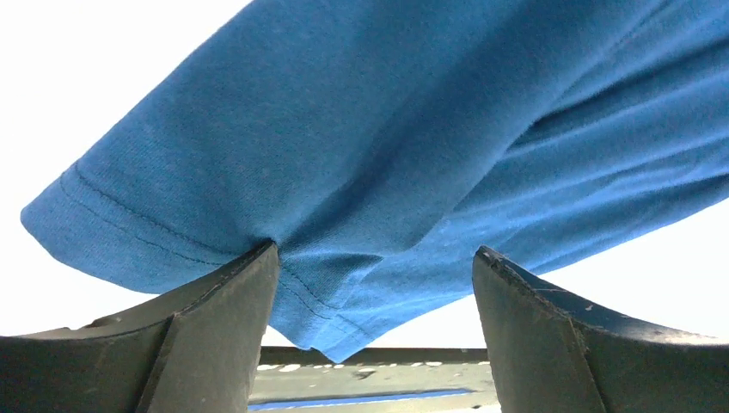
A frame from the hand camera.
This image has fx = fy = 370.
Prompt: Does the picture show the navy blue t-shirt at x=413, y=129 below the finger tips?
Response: Nope.

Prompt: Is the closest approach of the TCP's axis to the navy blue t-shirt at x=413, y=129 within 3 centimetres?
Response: Nope.

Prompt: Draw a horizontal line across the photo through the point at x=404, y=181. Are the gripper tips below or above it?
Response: The gripper tips appear below the point at x=404, y=181 in the photo.

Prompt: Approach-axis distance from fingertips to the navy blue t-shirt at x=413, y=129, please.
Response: 1.8 centimetres ahead.

